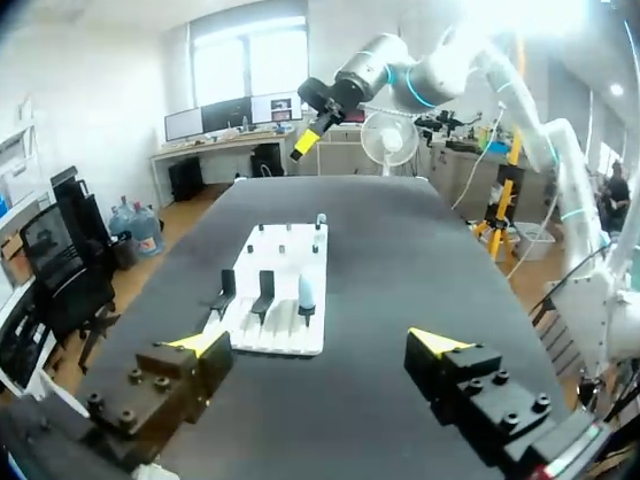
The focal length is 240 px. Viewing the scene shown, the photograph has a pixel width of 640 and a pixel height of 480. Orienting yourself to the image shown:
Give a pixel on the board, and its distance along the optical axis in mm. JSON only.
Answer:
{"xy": [282, 309], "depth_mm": 314}

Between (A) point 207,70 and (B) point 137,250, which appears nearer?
(B) point 137,250

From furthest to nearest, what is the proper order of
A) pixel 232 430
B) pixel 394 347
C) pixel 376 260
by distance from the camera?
pixel 376 260
pixel 394 347
pixel 232 430

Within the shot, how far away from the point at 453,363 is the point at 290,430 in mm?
199

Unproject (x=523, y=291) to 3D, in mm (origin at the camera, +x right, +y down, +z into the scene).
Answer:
(1403, 344, 1198)

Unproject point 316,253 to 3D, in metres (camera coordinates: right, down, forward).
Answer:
(-0.006, 0.023, 0.423)

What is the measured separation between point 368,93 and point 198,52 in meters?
3.30

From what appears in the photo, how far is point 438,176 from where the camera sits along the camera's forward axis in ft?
5.32

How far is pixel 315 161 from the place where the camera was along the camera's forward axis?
2.59 meters

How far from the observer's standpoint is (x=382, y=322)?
0.968 feet

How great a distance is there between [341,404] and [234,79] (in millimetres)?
3287

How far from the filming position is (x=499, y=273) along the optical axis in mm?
352

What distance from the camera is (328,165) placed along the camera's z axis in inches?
97.42

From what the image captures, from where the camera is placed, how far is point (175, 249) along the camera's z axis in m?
0.46

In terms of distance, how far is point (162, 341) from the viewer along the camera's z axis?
264mm

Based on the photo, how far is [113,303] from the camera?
3.940ft

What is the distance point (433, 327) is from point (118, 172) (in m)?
2.80

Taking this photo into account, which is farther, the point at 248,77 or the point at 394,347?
the point at 248,77
